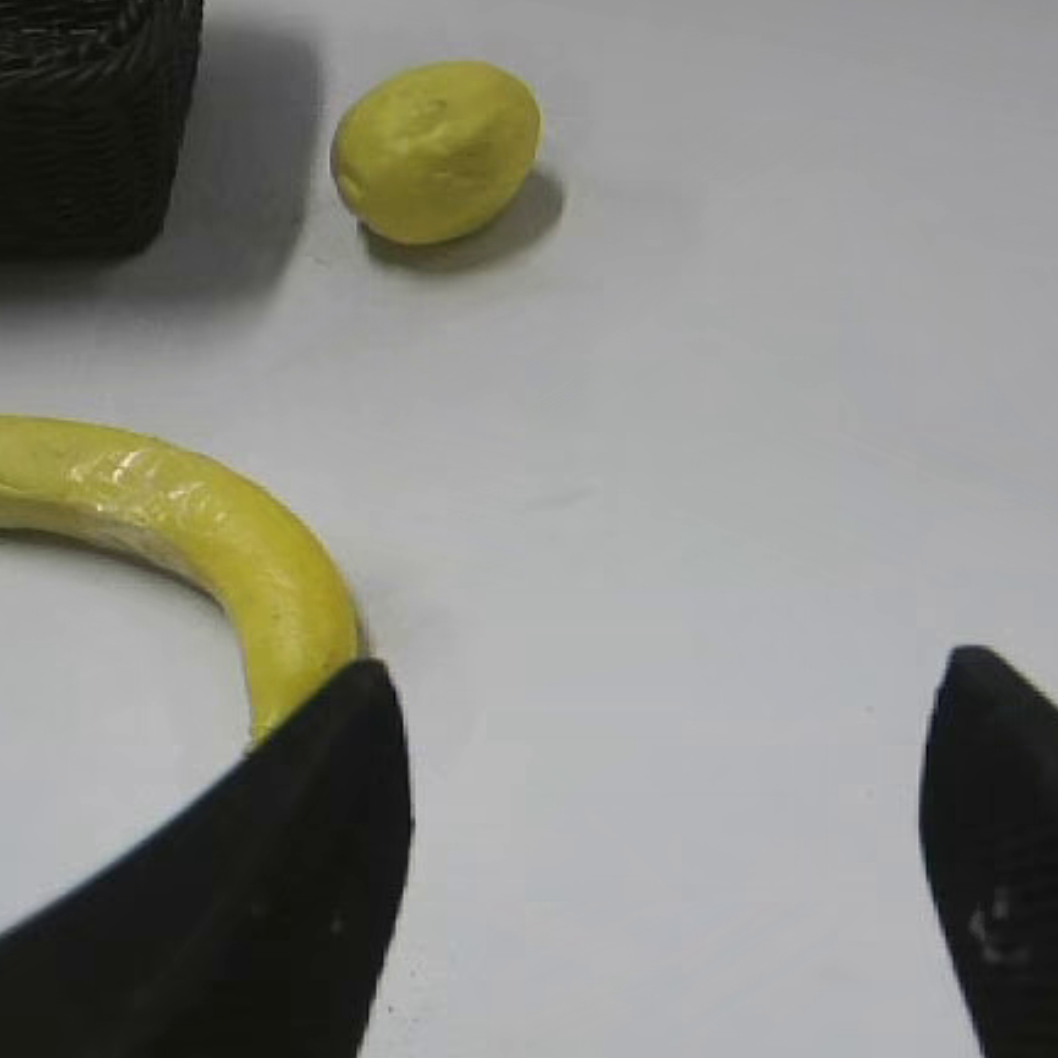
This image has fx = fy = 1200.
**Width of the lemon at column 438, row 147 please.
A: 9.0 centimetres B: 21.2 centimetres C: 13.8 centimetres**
A

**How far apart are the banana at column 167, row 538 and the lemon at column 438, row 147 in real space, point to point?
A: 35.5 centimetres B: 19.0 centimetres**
B

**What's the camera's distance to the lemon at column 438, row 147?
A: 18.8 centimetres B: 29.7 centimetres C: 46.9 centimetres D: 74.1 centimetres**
C

